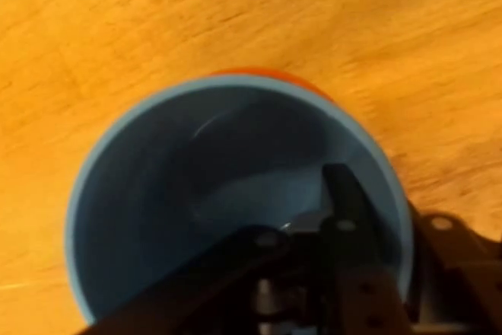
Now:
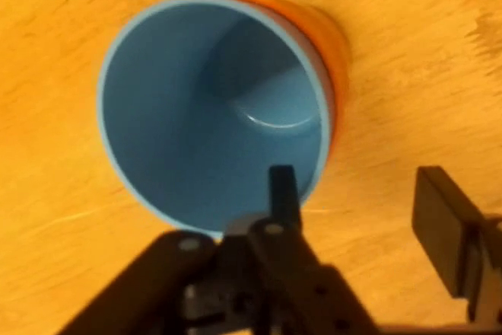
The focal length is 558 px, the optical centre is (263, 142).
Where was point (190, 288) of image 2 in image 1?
on the gripper
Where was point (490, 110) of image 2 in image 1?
hidden
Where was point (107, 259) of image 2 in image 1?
[36, 332]
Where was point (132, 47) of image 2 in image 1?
moved
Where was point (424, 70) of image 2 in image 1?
hidden
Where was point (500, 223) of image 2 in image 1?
on the gripper
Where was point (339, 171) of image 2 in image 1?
hidden
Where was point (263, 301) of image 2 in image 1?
on the gripper
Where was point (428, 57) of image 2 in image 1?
hidden
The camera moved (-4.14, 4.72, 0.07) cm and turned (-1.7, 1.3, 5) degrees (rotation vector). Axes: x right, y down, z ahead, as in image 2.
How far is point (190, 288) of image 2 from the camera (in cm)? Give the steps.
In image 1: it moves with the camera, so can't triangulate
Depth ≈ 10.7 cm
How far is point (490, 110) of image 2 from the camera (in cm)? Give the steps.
In image 1: hidden, so can't triangulate
Depth ≈ 24.7 cm
